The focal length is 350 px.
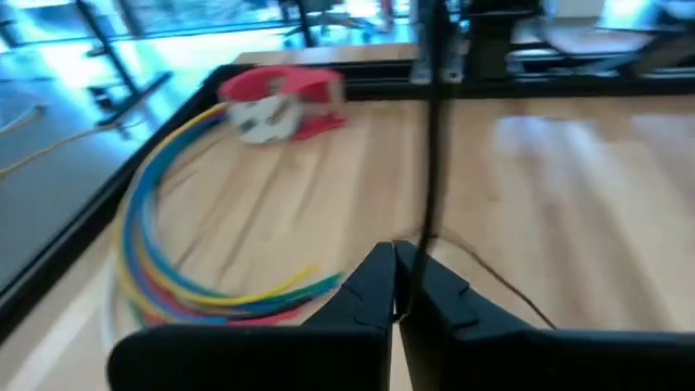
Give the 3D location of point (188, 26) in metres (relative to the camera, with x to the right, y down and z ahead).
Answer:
(-1.520, -1.615, 3.260)

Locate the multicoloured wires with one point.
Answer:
(149,261)

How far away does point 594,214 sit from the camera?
10.66 inches

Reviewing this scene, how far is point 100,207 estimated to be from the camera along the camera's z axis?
13.10 inches

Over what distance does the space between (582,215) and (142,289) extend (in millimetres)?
342

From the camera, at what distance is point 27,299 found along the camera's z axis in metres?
0.272

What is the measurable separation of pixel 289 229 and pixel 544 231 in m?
0.203

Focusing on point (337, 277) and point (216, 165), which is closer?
point (337, 277)

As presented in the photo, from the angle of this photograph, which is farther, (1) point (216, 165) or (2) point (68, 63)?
(2) point (68, 63)

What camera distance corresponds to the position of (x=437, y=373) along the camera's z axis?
0.063 m

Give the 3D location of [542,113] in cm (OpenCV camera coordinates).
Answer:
(20.5, -9.2, 37.4)

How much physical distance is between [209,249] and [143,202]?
94 millimetres

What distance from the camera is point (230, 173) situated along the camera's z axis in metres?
0.369

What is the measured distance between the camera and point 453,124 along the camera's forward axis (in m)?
0.381

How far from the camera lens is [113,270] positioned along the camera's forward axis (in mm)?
287

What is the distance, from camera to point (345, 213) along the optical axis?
1.003 feet

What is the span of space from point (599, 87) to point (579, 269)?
9.61 inches

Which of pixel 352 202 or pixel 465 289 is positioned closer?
pixel 465 289
